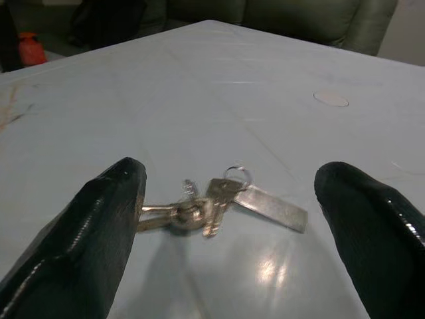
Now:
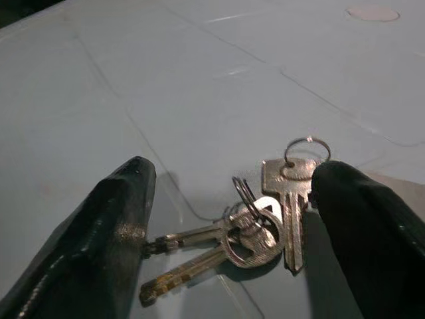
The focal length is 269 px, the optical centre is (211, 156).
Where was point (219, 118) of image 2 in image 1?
[194, 148]
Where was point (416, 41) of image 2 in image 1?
[349, 124]
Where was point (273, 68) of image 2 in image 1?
[242, 124]
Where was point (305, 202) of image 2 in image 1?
[228, 204]
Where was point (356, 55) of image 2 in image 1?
[303, 126]
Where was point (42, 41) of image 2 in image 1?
[87, 74]
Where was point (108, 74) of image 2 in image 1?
[129, 106]
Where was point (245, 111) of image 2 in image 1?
[212, 148]
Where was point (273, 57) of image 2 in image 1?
[246, 116]
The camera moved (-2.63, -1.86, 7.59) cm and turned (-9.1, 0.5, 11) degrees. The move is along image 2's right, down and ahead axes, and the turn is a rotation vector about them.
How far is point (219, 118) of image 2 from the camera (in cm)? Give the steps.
Match in image 1: (194, 148)
Lens distortion: small
Corrected for the turn = (194, 148) rotated by (9.1, -0.5, -11) degrees = (186, 109)
Disparity in x = 186 - 219 = -33 px
Pixels from centre = 186 - 211 = -25 px
Depth = (focal length * move right - pixels from centre * move ahead) / disparity = (269 * (-2.63) - (-25) * 7.59) / (-33) = (-707.47 - (-189.75)) / (-33) = -517.72 / (-33) = 15.7 cm
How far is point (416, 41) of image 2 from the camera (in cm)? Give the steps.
Match in image 1: (349, 124)
Lens distortion: small
Corrected for the turn = (349, 124) rotated by (9.1, -0.5, -11) degrees = (338, 53)
Disparity in x = 338 - 416 = -78 px
Pixels from centre = 338 - 211 = 127 px
Depth = (focal length * move right - pixels from centre * move ahead) / disparity = (269 * (-2.63) - 127 * 7.59) / (-78) = (-707.47 - 963.93) / (-78) = -1671.4 / (-78) = 21.4 cm
